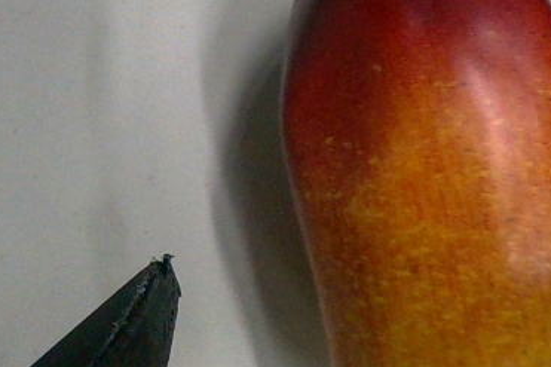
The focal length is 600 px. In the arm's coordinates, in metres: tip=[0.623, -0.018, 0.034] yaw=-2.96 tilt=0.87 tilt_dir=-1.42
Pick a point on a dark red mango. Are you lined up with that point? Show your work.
Dark red mango: pixel (452, 193)
Going straight down, the gripper lands at: (415, 267)
Offset right in the image ≈ 0.006 m
Offset up in the image ≈ 0.010 m
Image right, in the arm's axes = (cos(yaw), sin(yaw)) = (cos(-2.96), sin(-2.96)) = (-0.984, -0.181)
Image up, in the arm's axes = (-sin(yaw), cos(yaw)) = (0.181, -0.984)
Move = offset right × image right + offset up × image up = 0.006 × (-0.984, -0.181) + 0.010 × (0.181, -0.984) = (-0.004, -0.011) m
New position = tip + move = (0.623, -0.018) + (-0.004, -0.011) = (0.619, -0.029) m
Distance to move = √((-0.004)² + (-0.011)²) = 0.012 m
Lined up (within 0.02 m)? 0.012 < 0.02, so yes
